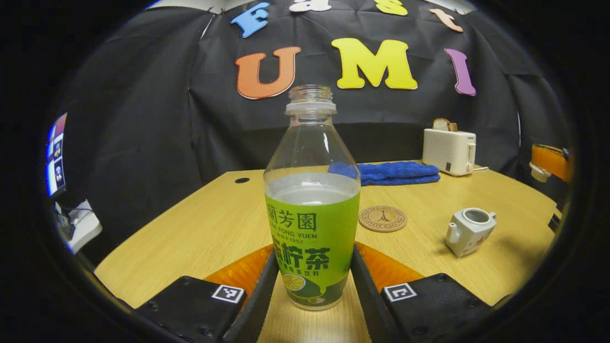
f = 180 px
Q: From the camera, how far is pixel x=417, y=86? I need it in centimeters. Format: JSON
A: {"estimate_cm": 60.7}
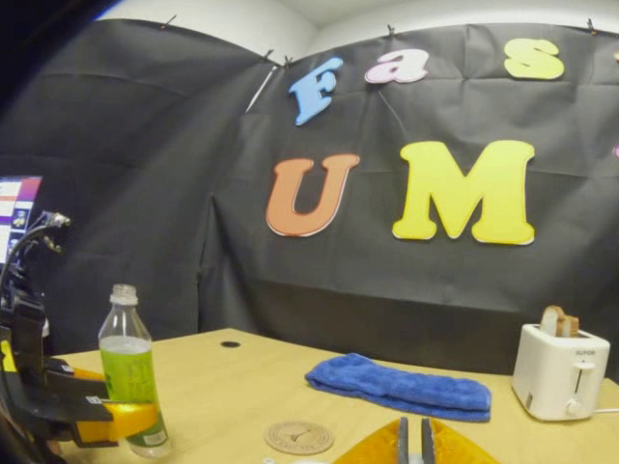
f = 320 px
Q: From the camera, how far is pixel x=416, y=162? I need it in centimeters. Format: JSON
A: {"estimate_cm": 79.3}
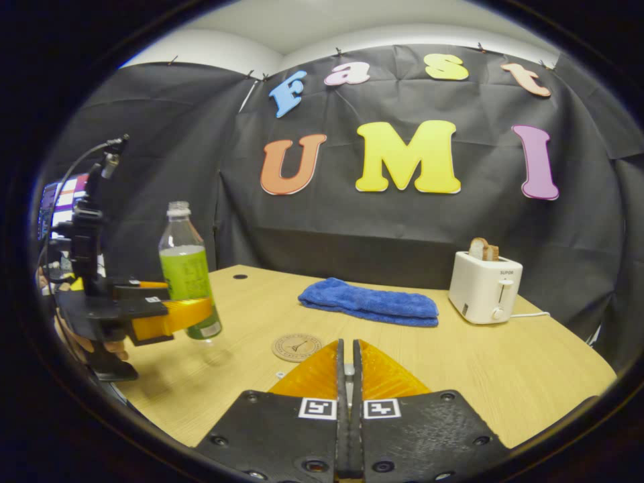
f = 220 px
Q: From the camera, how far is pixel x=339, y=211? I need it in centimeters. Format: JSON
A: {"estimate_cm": 75.5}
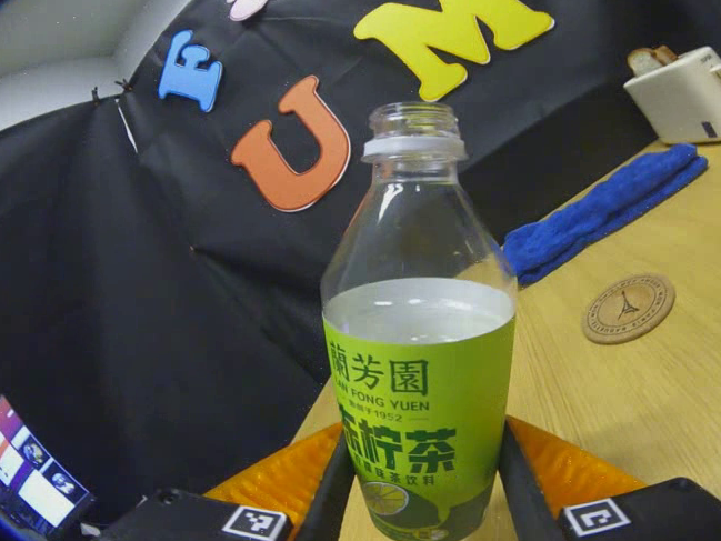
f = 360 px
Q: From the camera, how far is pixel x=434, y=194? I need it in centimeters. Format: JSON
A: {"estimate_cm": 10.0}
